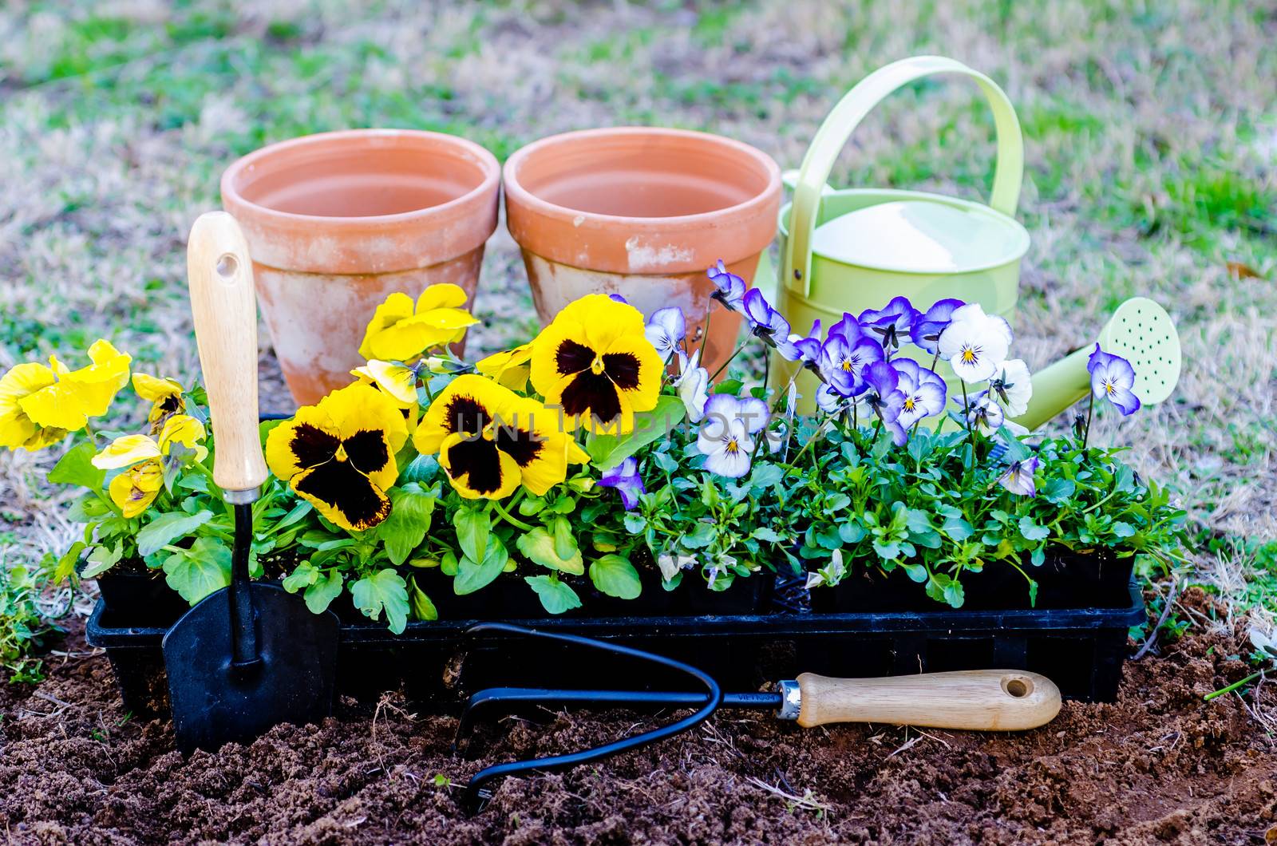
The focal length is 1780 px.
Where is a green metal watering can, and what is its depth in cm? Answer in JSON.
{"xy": [895, 227], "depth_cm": 105.8}
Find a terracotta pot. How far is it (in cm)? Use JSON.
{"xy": [355, 234], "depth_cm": 99.1}
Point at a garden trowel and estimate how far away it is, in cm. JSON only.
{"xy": [244, 618], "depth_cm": 86.7}
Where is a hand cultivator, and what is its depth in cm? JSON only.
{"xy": [785, 699], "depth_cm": 87.3}
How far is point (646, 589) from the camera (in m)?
0.885
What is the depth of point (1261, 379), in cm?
123.7
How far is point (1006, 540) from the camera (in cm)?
86.4
